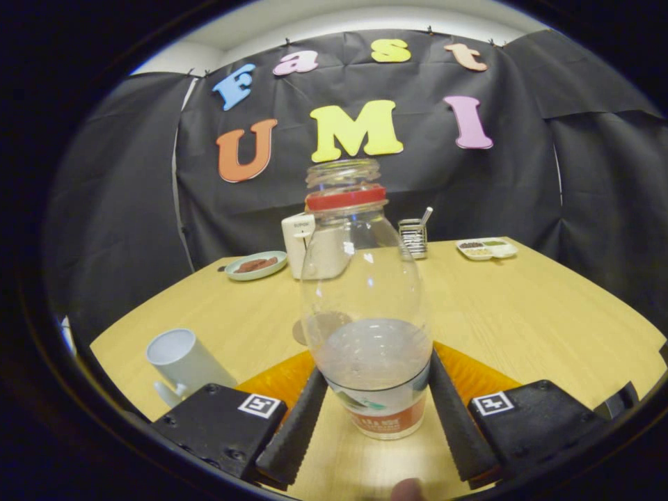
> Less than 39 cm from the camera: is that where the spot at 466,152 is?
no
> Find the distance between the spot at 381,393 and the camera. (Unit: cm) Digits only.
9.3
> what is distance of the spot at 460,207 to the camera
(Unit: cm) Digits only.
70.3
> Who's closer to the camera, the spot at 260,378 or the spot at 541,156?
spot at 260,378
